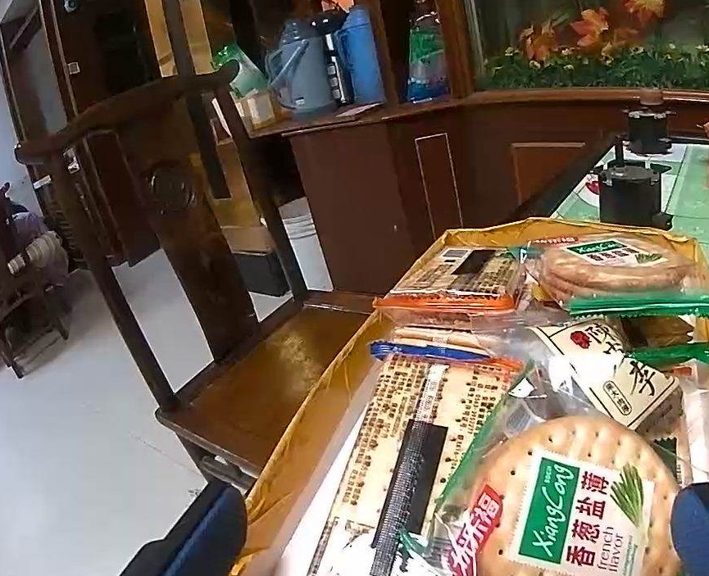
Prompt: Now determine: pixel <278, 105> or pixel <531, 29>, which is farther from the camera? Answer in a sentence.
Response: Pixel <278, 105> is further away.

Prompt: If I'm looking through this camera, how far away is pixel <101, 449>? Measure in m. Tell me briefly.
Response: Looks like 1.70m.

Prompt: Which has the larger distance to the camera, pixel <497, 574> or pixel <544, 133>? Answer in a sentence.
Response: Pixel <544, 133> is farther.

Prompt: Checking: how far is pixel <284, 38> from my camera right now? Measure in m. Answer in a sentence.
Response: Pixel <284, 38> sits about 1.61m away.

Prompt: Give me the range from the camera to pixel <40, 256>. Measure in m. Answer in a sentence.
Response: It's about 2.60m away.

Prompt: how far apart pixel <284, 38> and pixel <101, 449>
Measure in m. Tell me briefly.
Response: approx 1.62m

